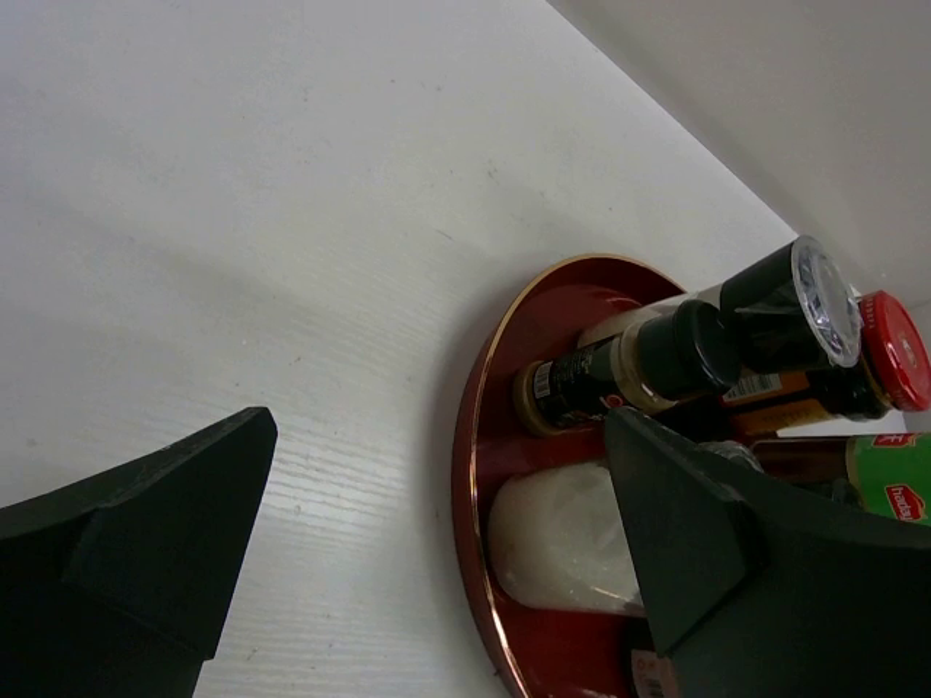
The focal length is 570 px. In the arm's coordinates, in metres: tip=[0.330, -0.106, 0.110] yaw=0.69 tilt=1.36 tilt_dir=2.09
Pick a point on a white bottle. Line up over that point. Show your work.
White bottle: at (560, 538)
Going straight down, the gripper lands at: (290, 480)
Error right in the picture ≈ 0.097 m
Error up in the picture ≈ -0.019 m
Picture right, in the arm's axes = (cos(yaw), sin(yaw)) = (cos(0.69), sin(0.69)) = (0.771, 0.637)
Picture up, in the arm's axes = (-sin(yaw), cos(yaw)) = (-0.637, 0.771)
Move = error right × picture right + error up × picture up = 0.097 × (0.771, 0.637) + (-0.019) × (-0.637, 0.771) = (0.087, 0.047) m
New position = tip + move = (0.330, -0.106) + (0.087, 0.047) = (0.417, -0.059) m
Length of the move = √(0.087² + 0.047²) = 0.099 m
Lined up to begin with (within 0.02 m)? 0.099 ≥ 0.02, so no
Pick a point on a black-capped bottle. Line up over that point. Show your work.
Black-capped bottle: at (684, 349)
Going straight down, the gripper lands at: (290, 480)
Error right in the picture ≈ 0.110 m
Error up in the picture ≈ 0.047 m
Picture right, in the arm's axes = (cos(yaw), sin(yaw)) = (cos(0.69), sin(0.69)) = (0.771, 0.637)
Picture up, in the arm's axes = (-sin(yaw), cos(yaw)) = (-0.637, 0.771)
Move = error right × picture right + error up × picture up = 0.110 × (0.771, 0.637) + 0.047 × (-0.637, 0.771) = (0.055, 0.106) m
New position = tip + move = (0.330, -0.106) + (0.055, 0.106) = (0.385, 0.000) m
Length of the move = √(0.055² + 0.106²) = 0.119 m
Lined up to begin with (within 0.02 m)? 0.119 ≥ 0.02, so no
